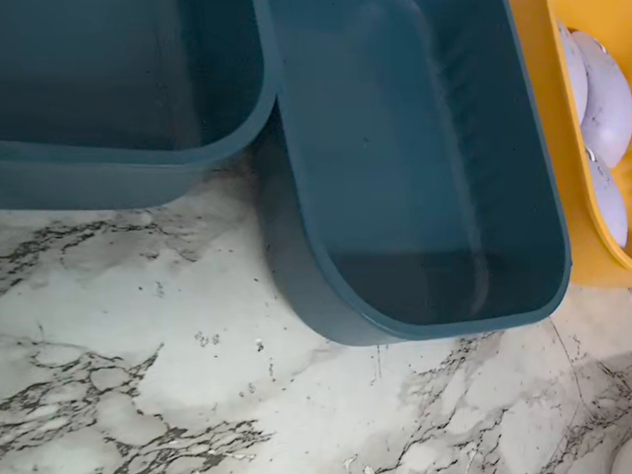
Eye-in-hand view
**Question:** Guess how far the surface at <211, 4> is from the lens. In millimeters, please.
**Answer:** About 273 mm

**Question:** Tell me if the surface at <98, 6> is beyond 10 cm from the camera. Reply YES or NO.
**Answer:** YES

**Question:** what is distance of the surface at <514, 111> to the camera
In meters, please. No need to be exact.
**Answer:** About 0.32 m

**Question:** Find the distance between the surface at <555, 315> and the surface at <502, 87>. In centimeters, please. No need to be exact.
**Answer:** About 15 cm

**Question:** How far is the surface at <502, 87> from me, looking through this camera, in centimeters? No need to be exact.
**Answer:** About 33 cm

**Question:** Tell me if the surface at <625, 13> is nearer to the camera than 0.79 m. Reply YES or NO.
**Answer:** YES

